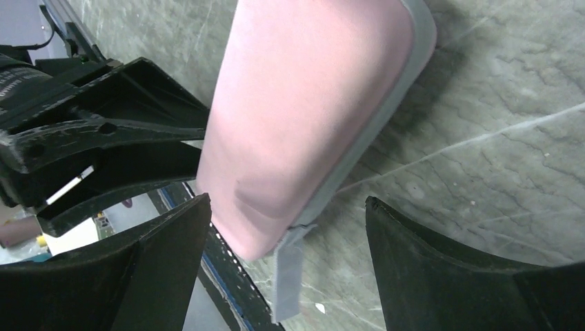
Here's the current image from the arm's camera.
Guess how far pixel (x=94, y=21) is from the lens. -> Estimated at 39.7 cm.
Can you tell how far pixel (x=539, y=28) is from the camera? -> Roughly 9.7 cm from the viewpoint.
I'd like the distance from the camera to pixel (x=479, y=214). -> 12.7 cm.
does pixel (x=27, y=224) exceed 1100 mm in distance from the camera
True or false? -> True
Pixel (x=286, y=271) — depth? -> 19.3 cm or so.
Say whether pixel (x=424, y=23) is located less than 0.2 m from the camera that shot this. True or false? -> True
